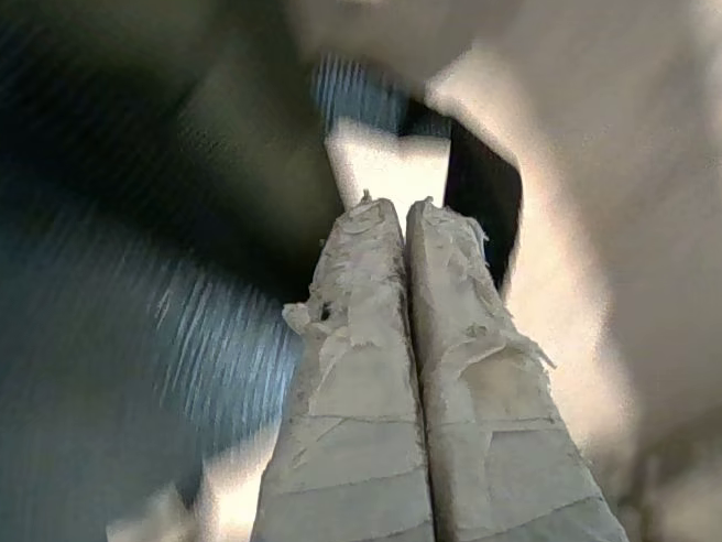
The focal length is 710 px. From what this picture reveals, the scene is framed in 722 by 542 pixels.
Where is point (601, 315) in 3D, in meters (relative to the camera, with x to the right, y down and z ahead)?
(0.133, 0.025, 0.401)

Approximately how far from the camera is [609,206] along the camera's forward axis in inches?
13.38

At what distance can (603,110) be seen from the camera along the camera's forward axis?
0.297 metres

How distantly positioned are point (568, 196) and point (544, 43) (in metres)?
0.084

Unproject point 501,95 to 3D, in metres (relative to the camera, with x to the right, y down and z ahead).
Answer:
(0.054, -0.068, 0.277)

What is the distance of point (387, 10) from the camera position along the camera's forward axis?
0.788 feet

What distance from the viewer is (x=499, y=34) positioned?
258 millimetres

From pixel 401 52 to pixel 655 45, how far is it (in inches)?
4.11

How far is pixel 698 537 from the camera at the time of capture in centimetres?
70.4

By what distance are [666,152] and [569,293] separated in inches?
3.58

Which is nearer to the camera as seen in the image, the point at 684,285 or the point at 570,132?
the point at 570,132

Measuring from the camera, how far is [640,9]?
0.874 ft

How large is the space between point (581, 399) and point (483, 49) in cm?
27.7

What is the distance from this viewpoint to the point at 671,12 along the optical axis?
10.67 inches

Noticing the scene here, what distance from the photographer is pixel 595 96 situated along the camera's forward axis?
29.1 centimetres

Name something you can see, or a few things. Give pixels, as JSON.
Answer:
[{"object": "black strap", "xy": [489, 188]}]
